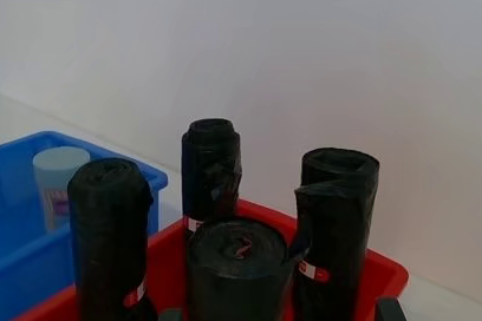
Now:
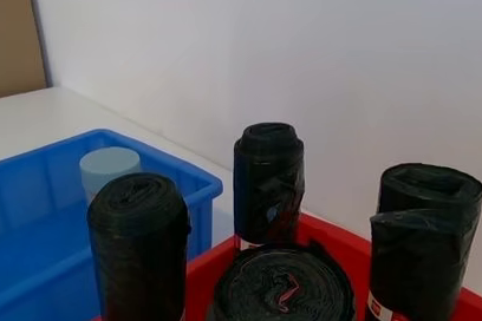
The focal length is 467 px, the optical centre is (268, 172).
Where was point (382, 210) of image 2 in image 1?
[303, 184]
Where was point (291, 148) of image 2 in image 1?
[229, 138]
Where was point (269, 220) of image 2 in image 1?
[214, 199]
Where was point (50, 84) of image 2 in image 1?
out of view
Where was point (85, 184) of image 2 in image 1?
[39, 180]
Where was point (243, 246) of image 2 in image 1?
[191, 224]
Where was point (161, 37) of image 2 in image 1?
[101, 44]
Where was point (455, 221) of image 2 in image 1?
[358, 189]
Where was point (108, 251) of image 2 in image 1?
[86, 220]
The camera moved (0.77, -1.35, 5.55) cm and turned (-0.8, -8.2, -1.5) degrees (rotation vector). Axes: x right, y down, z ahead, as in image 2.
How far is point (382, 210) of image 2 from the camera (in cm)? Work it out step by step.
In image 1: (303, 184)
Lens distortion: small
Without the rotation = (303, 184) rotated by (0.8, 8.2, 1.5) degrees = (371, 179)
Disparity in y = 179 − 210 = -31 px
Pixels from centre = 179 − 172 = 7 px
Depth = (focal length × move down − pixels from centre × move ahead) ÷ disparity = (467 × (-1.35) − 7 × 5.55) ÷ (-31) = (-630.45 − 38.85) ÷ (-31) = -669.3 ÷ (-31) = 21.6 cm
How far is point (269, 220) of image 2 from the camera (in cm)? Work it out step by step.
In image 1: (214, 199)
Lens distortion: small
Without the rotation = (214, 199) rotated by (0.8, 8.2, 1.5) degrees = (280, 192)
Disparity in y = 192 − 220 = -28 px
Pixels from centre = 192 − 172 = 20 px
Depth = (focal length × move down − pixels from centre × move ahead) ÷ disparity = (467 × (-1.35) − 20 × 5.55) ÷ (-28) = (-630.45 − 111) ÷ (-28) = -741.45 ÷ (-28) = 26.5 cm
